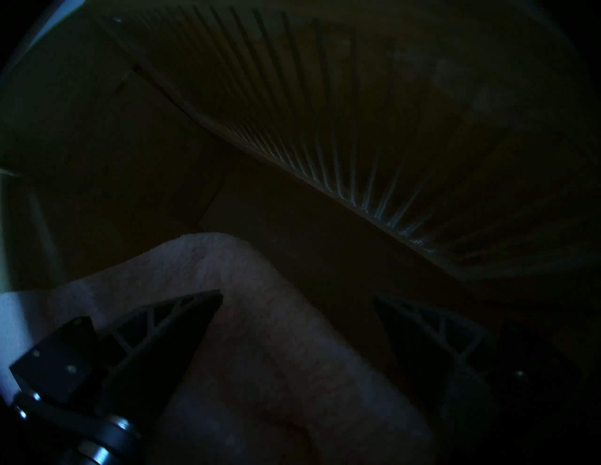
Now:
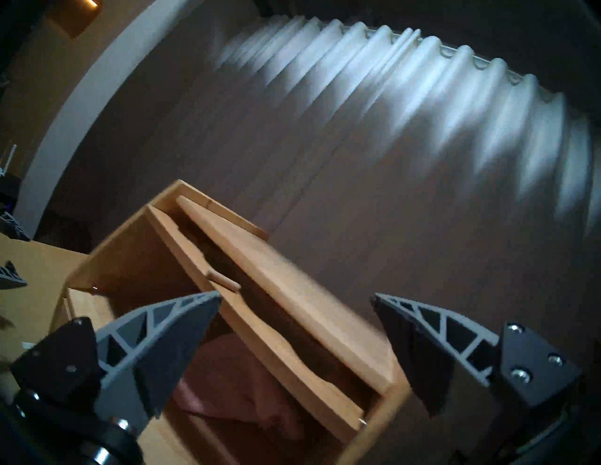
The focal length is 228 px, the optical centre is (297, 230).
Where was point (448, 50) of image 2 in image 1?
out of view
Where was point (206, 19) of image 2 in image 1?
out of view
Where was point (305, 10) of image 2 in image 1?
out of view
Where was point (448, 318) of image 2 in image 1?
on the gripper
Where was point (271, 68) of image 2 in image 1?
out of view
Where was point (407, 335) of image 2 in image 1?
on the gripper
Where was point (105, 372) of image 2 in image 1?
on the gripper
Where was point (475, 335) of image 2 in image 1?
on the gripper
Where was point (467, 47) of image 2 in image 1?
out of view
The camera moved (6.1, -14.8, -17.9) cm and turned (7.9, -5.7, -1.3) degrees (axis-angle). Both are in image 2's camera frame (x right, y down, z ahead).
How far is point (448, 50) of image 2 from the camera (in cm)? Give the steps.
Same point in image 1: out of view, so can't triangulate
Estimated depth ≈ 128.4 cm
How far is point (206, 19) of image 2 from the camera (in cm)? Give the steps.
Same point in image 1: out of view, so can't triangulate
Estimated depth ≈ 186.6 cm
